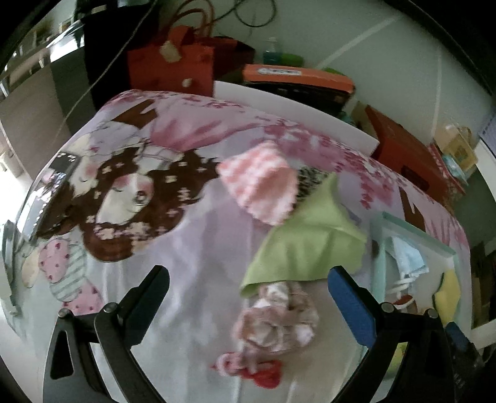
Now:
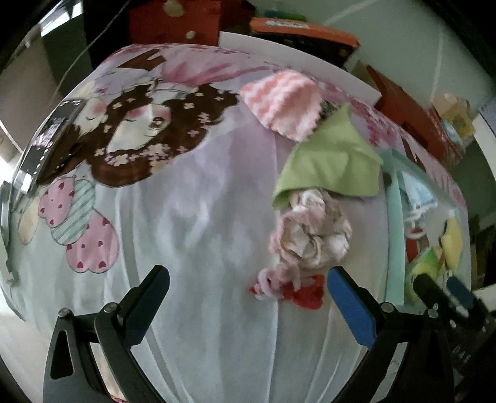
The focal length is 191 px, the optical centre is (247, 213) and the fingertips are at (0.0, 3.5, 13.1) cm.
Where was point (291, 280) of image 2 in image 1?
[246, 367]
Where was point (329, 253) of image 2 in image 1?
[291, 341]
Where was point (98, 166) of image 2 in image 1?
[88, 235]
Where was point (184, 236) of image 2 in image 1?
[159, 317]
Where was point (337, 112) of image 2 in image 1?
[320, 186]
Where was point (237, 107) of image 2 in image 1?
[218, 181]
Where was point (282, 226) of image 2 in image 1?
[243, 320]
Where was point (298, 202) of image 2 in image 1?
[265, 294]
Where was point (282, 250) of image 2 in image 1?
[243, 339]
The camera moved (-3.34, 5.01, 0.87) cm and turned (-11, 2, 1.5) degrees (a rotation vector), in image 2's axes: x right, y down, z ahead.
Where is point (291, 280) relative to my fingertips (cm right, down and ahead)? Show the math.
Same point in image 1: (246, 367)
Lens distortion: large, but it has little effect on this depth
Without the rotation = (246, 367) rotated by (11, -2, -1.5) degrees = (243, 314)
Disparity in x = 243 - 291 = -48 px
Pixels from centre = 243 - 247 = -4 px
Depth = (focal length * move right - pixels from centre * move ahead) / disparity = (191 * (-3.34) - (-4) * 0.87) / (-48) = (-637.94 - (-3.48)) / (-48) = -634.46 / (-48) = 13.2 cm
Right of the camera: about 3.3 cm
Down from the camera: about 4.9 cm
Offset = (right, down, depth) - fingertips = (3.3, 4.9, 13.2) - (0.0, 3.5, 13.1) = (3.3, 1.4, 0.1) cm
Would the fingertips close on that exact spot? maybe
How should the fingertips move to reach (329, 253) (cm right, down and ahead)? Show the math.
Same point in image 1: (291, 341)
Lens distortion: large, but it has little effect on this depth
Without the rotation = (291, 341) rotated by (11, -2, -1.5) degrees = (283, 292)
Disparity in x = 283 - 329 = -46 px
Pixels from centre = 283 - 247 = 36 px
Depth = (focal length * move right - pixels from centre * move ahead) / disparity = (191 * (-3.34) - 36 * 0.87) / (-46) = (-637.94 - 31.32) / (-46) = -669.26 / (-46) = 14.5 cm
Right of the camera: about 6.8 cm
Down from the camera: about 3.3 cm
Offset = (right, down, depth) - fingertips = (6.8, 3.3, 14.5) - (0.0, 3.5, 13.1) = (6.8, -0.2, 1.4) cm
Would the fingertips close on that exact spot? no
